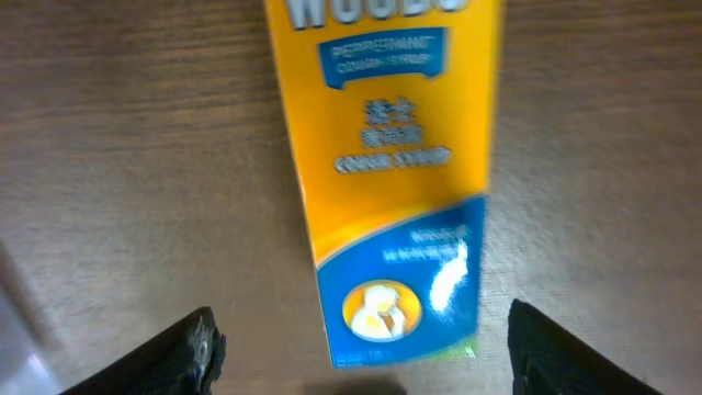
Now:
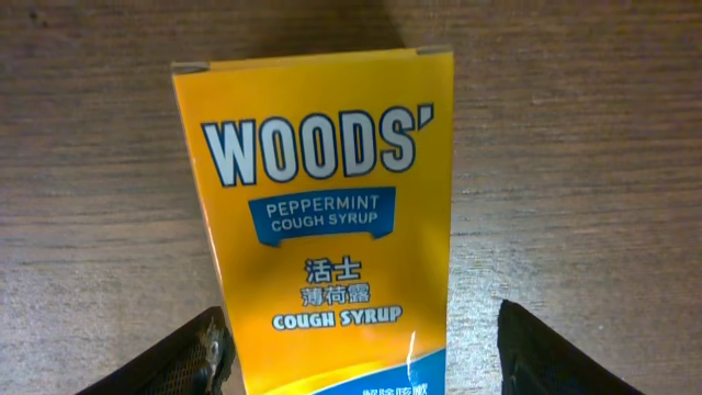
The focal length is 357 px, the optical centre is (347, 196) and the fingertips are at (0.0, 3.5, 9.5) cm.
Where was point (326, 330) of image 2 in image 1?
[382, 172]
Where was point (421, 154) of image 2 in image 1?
out of view
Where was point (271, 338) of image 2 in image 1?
[333, 180]
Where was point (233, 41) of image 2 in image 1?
out of view
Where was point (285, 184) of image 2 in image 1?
[350, 26]
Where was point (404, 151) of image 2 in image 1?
out of view
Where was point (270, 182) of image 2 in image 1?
[336, 24]
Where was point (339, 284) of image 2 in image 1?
[394, 125]
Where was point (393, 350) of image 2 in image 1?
[440, 192]
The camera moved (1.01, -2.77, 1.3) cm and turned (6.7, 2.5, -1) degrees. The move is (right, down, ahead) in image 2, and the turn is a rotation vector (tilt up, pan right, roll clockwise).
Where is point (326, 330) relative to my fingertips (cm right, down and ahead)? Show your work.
In image 1: (382, 172)
Lens distortion: small
Corrected for the turn = (382, 172) rotated by (-6.7, -2.5, 1) degrees = (366, 214)
Shift in y = 214 - 330 = -116 px
Pixels from centre = 214 - 196 = 18 px
Depth = (focal length * move down - pixels from centre * move ahead) / shift = (357 * (-2.77) - 18 * 1.3) / (-116) = (-988.89 - 23.4) / (-116) = -1012.29 / (-116) = 8.7 cm
Right of the camera = (x - centre x) * depth / focal length = (326 - 347) * 8.7 / 357 = -0.5 cm
Down from the camera = (y - centre y) * depth / focal length = (330 - 196) * 8.7 / 357 = 3.3 cm
From the fingertips = (right, down, depth) - fingertips = (-0.5, 3.3, 8.7) - (0.0, 3.5, 9.5) = (-0.5, -0.2, -0.8) cm
Between the fingers? yes
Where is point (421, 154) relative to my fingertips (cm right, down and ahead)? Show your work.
In image 1: out of view, so can't triangulate
Depth by eye ~ 7.6 cm
Right of the camera = (x - centre x) * depth / focal length = (421 - 347) * 7.6 / 357 = 1.6 cm
Down from the camera = (y - centre y) * depth / focal length = (154 - 196) * 7.6 / 357 = -0.9 cm
From the fingertips = (right, down, depth) - fingertips = (1.6, -0.9, 7.6) - (0.0, 3.5, 9.5) = (1.6, -4.4, -1.9) cm
Between the fingers? no
